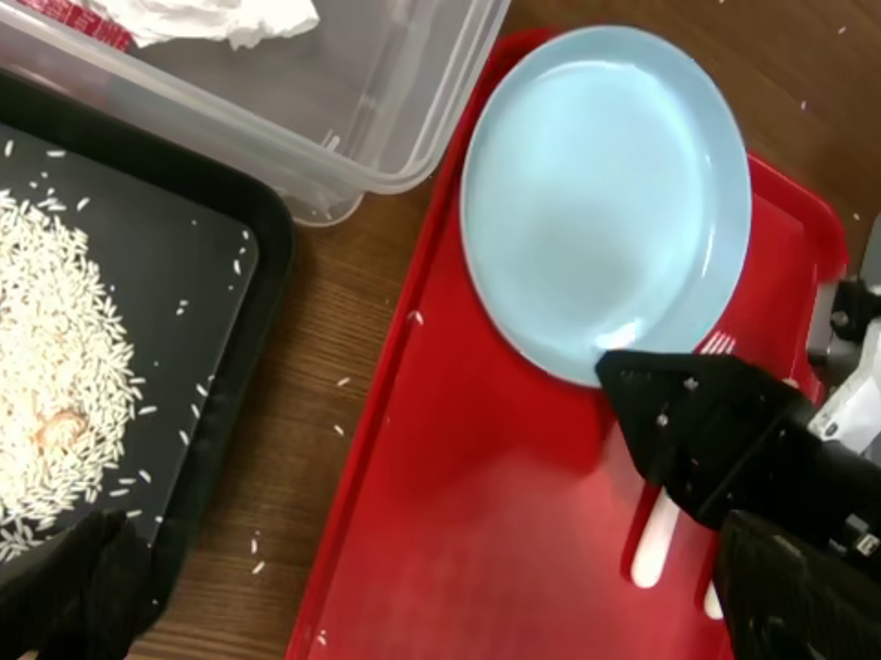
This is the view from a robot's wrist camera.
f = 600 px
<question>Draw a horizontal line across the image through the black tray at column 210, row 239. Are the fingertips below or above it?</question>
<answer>Below</answer>
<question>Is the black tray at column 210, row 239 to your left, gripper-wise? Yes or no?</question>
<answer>Yes</answer>
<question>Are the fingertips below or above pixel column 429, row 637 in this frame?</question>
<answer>Above</answer>
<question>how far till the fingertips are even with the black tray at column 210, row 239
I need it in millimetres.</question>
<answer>182 mm</answer>
